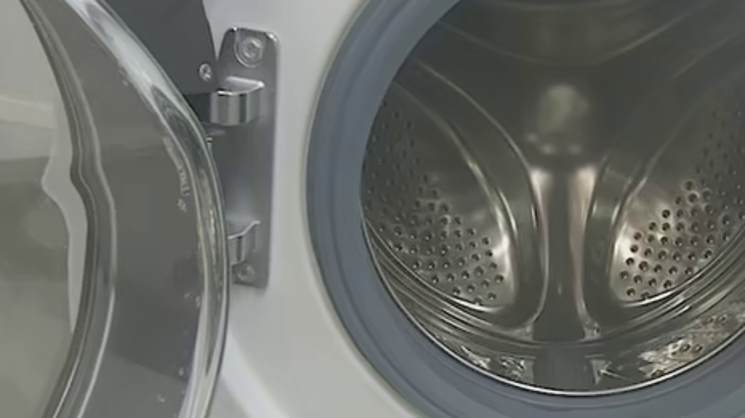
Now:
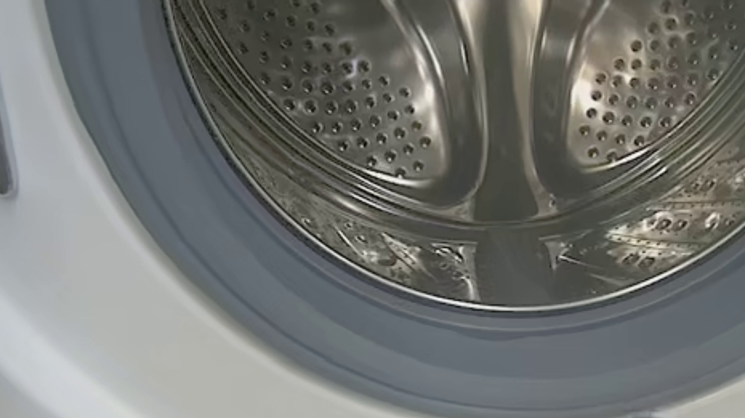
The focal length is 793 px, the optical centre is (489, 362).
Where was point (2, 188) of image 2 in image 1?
[259, 285]
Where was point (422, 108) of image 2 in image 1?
[498, 252]
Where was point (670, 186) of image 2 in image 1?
[691, 320]
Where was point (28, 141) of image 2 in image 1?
[279, 259]
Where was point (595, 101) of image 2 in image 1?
[633, 253]
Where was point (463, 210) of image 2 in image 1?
[526, 332]
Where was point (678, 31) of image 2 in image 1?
[698, 203]
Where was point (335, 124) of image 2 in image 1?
[431, 262]
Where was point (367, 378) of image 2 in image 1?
out of view
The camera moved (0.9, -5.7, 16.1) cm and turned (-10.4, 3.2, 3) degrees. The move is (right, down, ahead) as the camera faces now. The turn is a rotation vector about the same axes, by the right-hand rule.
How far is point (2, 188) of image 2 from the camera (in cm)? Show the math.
Same point in image 1: (259, 285)
Lens distortion: small
Without the rotation = (259, 285) rotated by (10.4, -3.2, -3) degrees = (193, 147)
Shift in x = 193 - 2 = 191 px
Pixels from centre = 193 - 489 = -296 px
Depth = (focal length * move right - pixels from centre * move ahead) / shift = (793 * 0.9 - (-296) * 16.1) / 191 = (713.7 - (-4765.6)) / 191 = 5479.3 / 191 = 28.7 cm
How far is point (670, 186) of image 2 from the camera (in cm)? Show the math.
Same point in image 1: (691, 320)
Lens distortion: small
Without the rotation = (691, 320) rotated by (10.4, -3.2, -3) degrees = (643, 164)
Shift in x = 643 - 670 = -27 px
Pixels from centre = 643 - 489 = 154 px
Depth = (focal length * move right - pixels from centre * move ahead) / shift = (793 * 0.9 - 154 * 16.1) / (-27) = (713.7 - 2479.4) / (-27) = -1765.7 / (-27) = 65.4 cm
